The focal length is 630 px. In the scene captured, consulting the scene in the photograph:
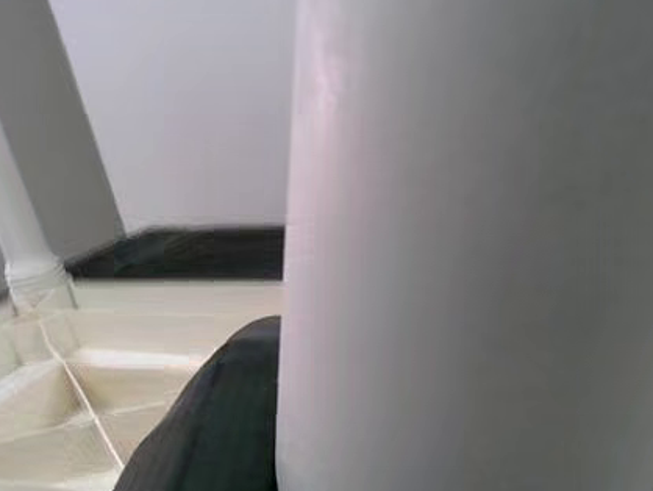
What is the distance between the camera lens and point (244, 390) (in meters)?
0.066

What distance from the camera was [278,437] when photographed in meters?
0.058

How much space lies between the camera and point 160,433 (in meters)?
0.065

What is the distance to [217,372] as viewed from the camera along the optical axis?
0.230ft

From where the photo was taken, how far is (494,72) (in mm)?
45

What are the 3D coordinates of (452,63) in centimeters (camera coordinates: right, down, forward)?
(0.9, -1.3, 4.6)

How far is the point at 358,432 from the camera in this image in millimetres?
52

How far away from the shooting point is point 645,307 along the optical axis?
0.050 m

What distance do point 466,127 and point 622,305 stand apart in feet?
0.063

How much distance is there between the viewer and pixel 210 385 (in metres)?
0.068

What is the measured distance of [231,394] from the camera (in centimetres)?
6.6

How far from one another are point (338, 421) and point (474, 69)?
0.030m

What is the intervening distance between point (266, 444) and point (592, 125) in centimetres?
4.0

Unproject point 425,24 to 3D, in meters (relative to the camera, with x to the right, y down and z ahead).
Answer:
(0.007, -0.016, 0.047)

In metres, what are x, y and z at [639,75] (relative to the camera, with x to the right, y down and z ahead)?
(0.022, -0.012, 0.043)
